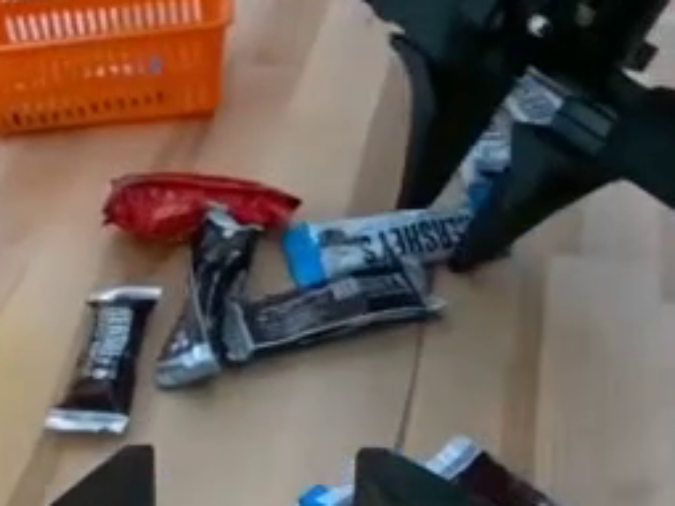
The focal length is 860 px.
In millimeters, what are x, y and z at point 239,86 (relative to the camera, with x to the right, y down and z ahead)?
(-55, -91, 478)

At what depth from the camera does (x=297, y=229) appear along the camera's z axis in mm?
384

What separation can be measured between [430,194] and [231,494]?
0.532 feet

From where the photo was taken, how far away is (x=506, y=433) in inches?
12.34

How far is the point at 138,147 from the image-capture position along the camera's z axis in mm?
438

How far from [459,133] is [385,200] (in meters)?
0.049

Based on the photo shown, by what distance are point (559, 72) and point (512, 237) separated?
0.218ft

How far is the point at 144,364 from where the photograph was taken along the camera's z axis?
0.332m

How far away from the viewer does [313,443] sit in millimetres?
307

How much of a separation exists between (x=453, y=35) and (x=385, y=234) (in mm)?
108

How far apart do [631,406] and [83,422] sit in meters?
0.197

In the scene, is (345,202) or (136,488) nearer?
(136,488)

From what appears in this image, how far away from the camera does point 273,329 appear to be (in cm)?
33.4

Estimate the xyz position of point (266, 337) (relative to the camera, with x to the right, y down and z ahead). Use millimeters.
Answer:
(-28, 33, 330)

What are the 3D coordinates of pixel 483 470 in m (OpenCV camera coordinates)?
(0.047, 0.073, 0.293)

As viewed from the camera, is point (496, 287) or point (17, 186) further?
point (17, 186)

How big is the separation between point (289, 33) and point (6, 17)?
6.59 inches

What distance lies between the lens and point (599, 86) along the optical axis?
1.060ft

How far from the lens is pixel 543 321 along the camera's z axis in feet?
1.162

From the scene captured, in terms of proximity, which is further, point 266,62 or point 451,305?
point 266,62

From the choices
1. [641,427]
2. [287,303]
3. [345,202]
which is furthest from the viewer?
[345,202]

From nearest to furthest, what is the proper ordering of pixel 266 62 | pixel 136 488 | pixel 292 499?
pixel 136 488 → pixel 292 499 → pixel 266 62

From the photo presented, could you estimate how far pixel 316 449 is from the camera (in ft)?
1.002
